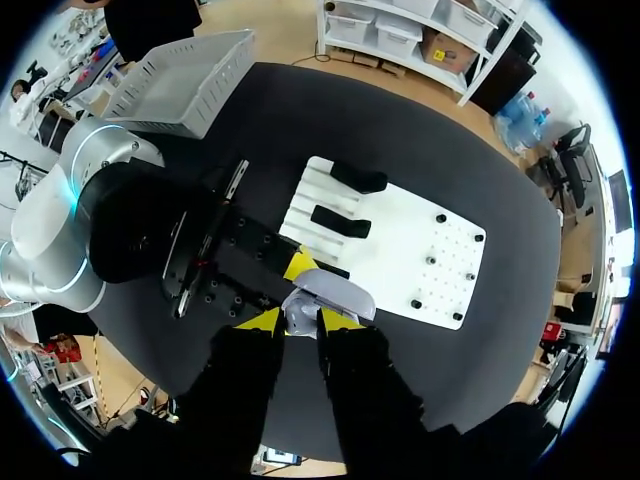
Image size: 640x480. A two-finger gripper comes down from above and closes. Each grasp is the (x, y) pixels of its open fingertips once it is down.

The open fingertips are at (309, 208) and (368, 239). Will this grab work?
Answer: Yes

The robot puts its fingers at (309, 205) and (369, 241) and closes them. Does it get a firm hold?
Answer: Yes

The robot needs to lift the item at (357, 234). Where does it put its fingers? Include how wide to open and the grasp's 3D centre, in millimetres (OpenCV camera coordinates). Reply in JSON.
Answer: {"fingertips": [[308, 203], [369, 244]], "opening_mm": 89, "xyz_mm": [37, -12, 251]}

